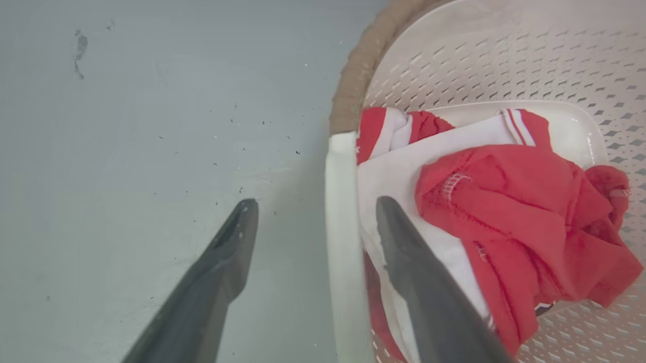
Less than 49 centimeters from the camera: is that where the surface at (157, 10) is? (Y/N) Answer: Y
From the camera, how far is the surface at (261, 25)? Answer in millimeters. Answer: 293 millimeters or so.
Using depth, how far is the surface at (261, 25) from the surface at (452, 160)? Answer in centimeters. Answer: About 22.6 centimeters, straight-line.
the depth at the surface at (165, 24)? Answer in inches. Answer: 11.5 inches or so.
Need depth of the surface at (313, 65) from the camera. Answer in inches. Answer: I'd say 11.5 inches.
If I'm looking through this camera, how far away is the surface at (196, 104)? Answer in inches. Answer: Estimated at 11.3 inches.
